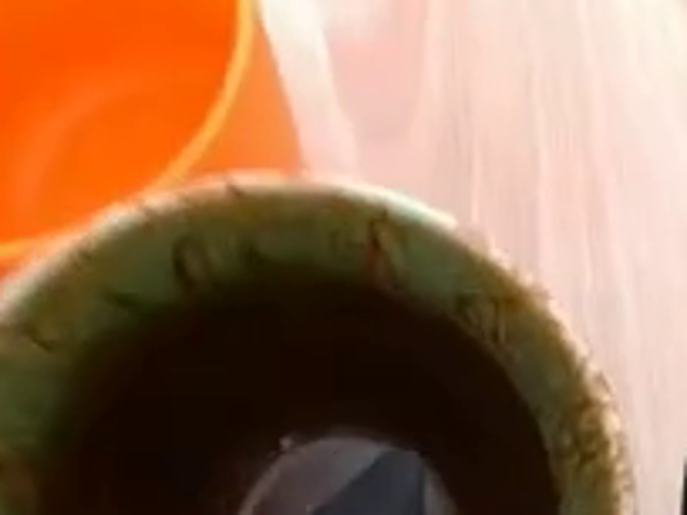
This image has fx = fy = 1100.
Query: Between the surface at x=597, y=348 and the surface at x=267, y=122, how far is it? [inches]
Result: 4.1 inches.
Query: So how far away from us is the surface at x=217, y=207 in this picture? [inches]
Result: 6.4 inches.
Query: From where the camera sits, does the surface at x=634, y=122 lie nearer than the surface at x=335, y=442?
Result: No.
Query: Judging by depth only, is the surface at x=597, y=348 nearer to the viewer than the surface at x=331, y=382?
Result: No.
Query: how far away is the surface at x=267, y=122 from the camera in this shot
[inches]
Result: 8.7 inches.
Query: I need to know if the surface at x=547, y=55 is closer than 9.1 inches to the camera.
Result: No.
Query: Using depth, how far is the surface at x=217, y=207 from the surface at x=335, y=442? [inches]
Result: 2.9 inches.
